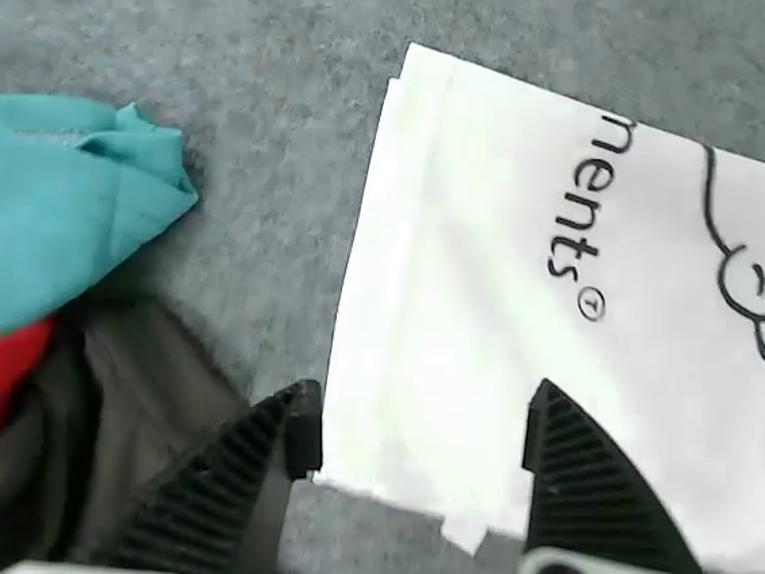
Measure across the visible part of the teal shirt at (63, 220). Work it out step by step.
Physical size ≈ 6.4 cm
Edge pixels: (63, 96), (63, 305)
Apparent size = 305 - 96 = 209 px
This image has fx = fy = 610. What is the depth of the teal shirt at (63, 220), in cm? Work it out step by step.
Depth = focal length · physical size / apparent size = 610 · 6.4 / 209 = 18.7 cm
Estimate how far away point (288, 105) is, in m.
0.204
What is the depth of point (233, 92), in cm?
20.3
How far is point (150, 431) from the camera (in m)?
0.190
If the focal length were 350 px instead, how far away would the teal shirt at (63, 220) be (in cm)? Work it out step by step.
Depth = focal length · physical size / apparent size = 350 · 6.4 / 209 = 10.7 cm
